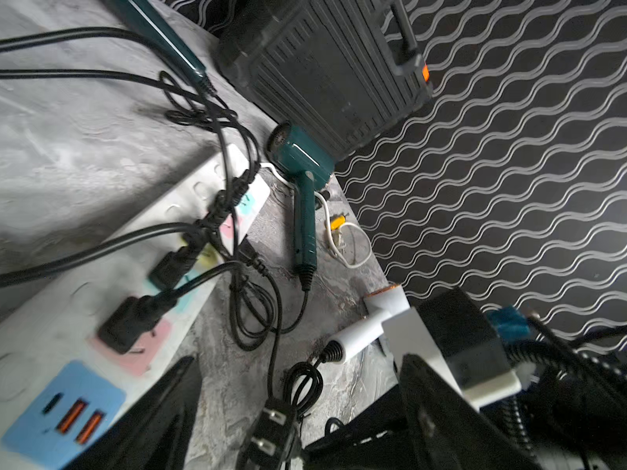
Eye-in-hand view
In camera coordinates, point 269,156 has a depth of 16.7 in.
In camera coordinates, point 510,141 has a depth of 22.9 in.
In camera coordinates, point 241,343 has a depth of 9.6 in.
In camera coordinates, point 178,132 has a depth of 11.3 in.
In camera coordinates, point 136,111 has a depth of 9.9 in.
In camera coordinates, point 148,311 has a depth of 5.5 in.
